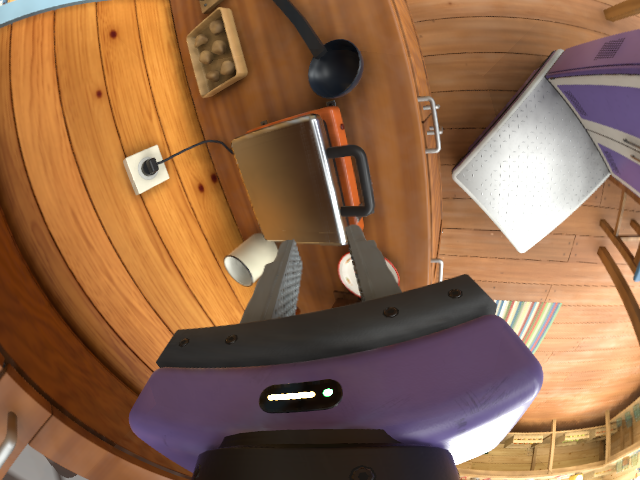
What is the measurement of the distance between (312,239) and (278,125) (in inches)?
7.48

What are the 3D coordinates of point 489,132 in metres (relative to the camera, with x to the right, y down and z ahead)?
(0.634, -0.402, 0.691)

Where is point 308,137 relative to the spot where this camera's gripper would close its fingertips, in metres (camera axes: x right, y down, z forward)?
(-0.018, -0.143, 0.120)

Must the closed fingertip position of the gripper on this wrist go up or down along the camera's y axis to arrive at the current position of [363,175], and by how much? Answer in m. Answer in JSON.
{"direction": "up", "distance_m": 0.090}

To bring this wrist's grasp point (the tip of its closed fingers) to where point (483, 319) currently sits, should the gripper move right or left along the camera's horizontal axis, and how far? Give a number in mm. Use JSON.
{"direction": "right", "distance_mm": 40}

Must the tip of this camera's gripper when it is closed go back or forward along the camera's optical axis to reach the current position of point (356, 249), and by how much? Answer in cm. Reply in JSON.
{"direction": "back", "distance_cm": 4.8}

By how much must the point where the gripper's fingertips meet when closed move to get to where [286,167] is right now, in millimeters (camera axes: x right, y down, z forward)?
(-52, -113, 163)

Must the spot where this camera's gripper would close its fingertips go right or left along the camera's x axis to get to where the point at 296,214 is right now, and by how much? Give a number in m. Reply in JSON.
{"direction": "left", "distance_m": 0.040}

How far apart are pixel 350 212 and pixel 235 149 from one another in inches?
8.71

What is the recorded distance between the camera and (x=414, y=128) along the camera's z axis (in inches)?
12.36

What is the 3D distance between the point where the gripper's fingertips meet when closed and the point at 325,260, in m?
0.367

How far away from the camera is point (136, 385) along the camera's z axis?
15.30 inches

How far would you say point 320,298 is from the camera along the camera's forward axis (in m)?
0.638

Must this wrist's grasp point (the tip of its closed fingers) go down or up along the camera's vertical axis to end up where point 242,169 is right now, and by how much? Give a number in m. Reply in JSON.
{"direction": "up", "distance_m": 0.127}

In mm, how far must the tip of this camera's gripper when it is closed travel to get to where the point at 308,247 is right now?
369

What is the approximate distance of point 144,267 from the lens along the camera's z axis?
1.447 ft

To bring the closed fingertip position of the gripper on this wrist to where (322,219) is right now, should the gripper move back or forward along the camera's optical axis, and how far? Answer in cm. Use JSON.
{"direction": "forward", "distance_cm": 18.5}

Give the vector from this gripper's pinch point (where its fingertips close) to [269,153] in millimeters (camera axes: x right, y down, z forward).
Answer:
(-79, -137, 163)

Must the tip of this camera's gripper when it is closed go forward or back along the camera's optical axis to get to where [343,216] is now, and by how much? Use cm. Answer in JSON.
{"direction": "forward", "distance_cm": 17.5}

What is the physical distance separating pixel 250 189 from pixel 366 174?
0.691ft
